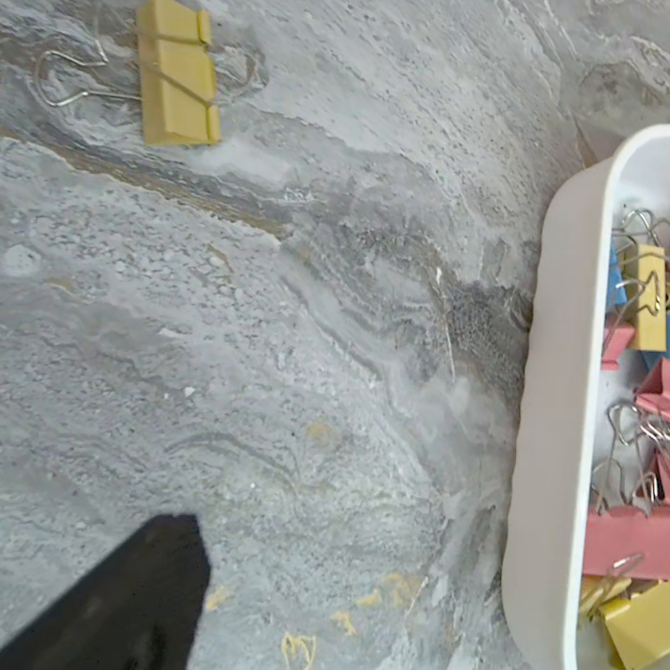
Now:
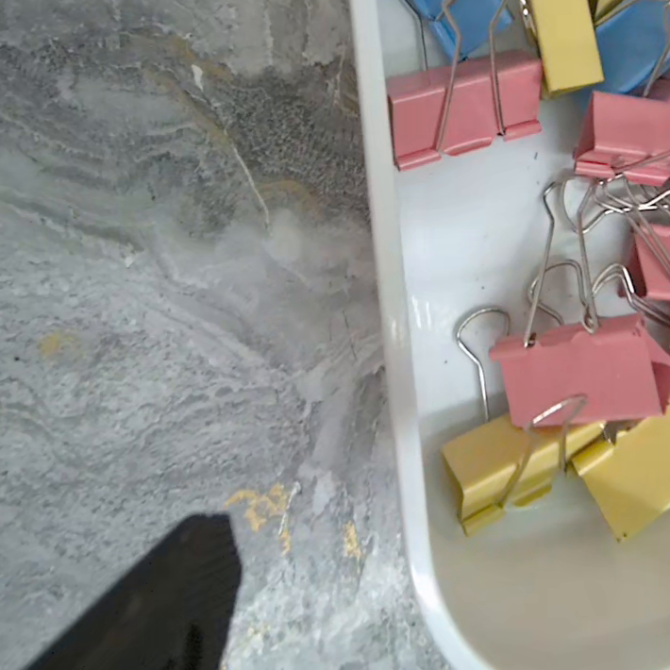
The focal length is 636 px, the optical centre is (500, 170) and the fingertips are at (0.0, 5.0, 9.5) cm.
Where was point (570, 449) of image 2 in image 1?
[604, 598]
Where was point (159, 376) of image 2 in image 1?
[367, 472]
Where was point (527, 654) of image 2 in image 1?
out of view
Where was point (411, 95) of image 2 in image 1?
[602, 334]
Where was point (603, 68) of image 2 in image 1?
[666, 342]
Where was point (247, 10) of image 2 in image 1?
[473, 242]
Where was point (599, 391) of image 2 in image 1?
[644, 555]
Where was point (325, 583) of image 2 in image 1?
[425, 663]
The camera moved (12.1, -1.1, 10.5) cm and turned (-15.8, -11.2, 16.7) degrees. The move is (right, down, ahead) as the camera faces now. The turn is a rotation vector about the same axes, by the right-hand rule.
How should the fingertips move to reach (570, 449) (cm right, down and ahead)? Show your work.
Match in image 1: (604, 598)
Lens distortion: small
Without the rotation = (604, 598) rotated by (15.8, 11.2, -16.7) degrees = (804, 339)
Shift in x = 804 − 570 = 234 px
Pixels from centre = 804 − 500 = 304 px
Depth = (focal length × move right − pixels from centre × move ahead) ÷ shift = (636 × 12.1 − 304 × 10.5) ÷ 234 = (7695.6 − 3192) ÷ 234 = 4503.6 ÷ 234 = 19.2 cm
Right of the camera ≈ 2.1 cm
Down from the camera ≈ 7.9 cm
From the fingertips = (right, down, depth) − fingertips = (2.1, 7.9, 19.2) − (0.0, 5.0, 9.5) = (2.1, 2.9, 9.7) cm
Between the fingers? no
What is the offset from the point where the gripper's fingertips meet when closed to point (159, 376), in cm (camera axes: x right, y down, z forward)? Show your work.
Match in image 1: (367, 472)
Lens distortion: small
Without the rotation = (367, 472) rotated by (15.8, 11.2, -16.7) degrees = (557, 283)
Shift in x = 557 − 159 = 398 px
Pixels from centre = 557 − 500 = 57 px
Depth = (focal length × move right − pixels from centre × move ahead) ÷ shift = (636 × 12.1 − 57 × 10.5) ÷ 398 = (7695.6 − 598.5) ÷ 398 = 7097.1 ÷ 398 = 17.8 cm
Right of the camera ≈ -9.5 cm
Down from the camera ≈ 5.4 cm
From the fingertips = (right, down, depth) − fingertips = (-9.5, 5.4, 17.8) − (0.0, 5.0, 9.5) = (-9.5, 0.4, 8.3) cm
Between the fingers? no
